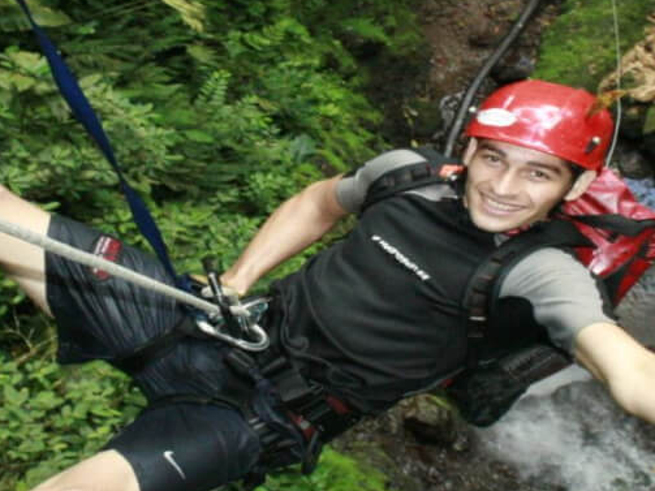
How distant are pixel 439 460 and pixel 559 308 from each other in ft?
12.5

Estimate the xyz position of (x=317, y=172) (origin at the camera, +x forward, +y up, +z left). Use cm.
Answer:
(711, 41, 6)

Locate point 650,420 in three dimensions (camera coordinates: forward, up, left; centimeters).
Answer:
(291, -41, -76)

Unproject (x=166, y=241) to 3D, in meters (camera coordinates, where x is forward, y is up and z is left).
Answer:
(5.97, 0.02, 0.78)

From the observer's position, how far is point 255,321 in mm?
3896

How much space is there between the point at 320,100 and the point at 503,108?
14.2 feet

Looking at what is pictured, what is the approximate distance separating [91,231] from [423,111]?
19.5ft

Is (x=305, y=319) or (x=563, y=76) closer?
(x=305, y=319)

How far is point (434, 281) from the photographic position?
3.66 m

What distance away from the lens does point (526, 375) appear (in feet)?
12.0

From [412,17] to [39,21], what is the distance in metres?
4.52

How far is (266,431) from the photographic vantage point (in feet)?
12.1

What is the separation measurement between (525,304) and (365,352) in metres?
0.54

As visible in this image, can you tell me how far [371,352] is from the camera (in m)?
3.73

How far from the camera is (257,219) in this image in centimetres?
642

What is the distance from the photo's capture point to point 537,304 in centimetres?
339

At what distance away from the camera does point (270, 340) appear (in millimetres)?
3772

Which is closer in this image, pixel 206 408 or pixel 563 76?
pixel 206 408

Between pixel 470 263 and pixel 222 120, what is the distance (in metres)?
3.14

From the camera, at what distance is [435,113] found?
31.4ft
